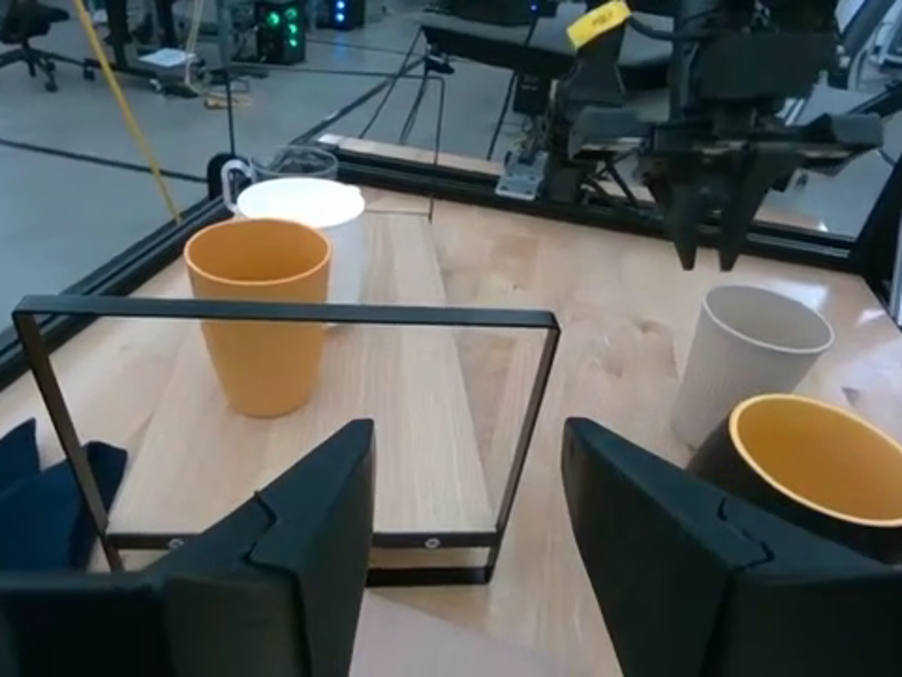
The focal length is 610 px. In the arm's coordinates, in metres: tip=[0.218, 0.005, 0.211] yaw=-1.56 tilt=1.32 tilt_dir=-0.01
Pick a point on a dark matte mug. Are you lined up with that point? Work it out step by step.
Dark matte mug: pixel (793, 454)
Spot straight below the gripper: below the picture
Error right in the picture ≈ 0.216 m
Error up in the picture ≈ 0.167 m
Picture right, in the arm's axes = (cos(yaw), sin(yaw)) = (cos(-1.56), sin(-1.56)) = (0.011, -1.000)
Picture up, in the arm's axes = (-sin(yaw), cos(yaw)) = (1.000, 0.011)
Move = error right × picture right + error up × picture up = 0.216 × (0.011, -1.000) + 0.167 × (1.000, 0.011) = (0.169, -0.214) m
New position = tip + move = (0.218, 0.005) + (0.169, -0.214) = (0.387, -0.209) m
Distance to move = √(0.169² + (-0.214)²) = 0.273 m
Lined up (within 0.02 m)? 0.273 ≥ 0.02, so no
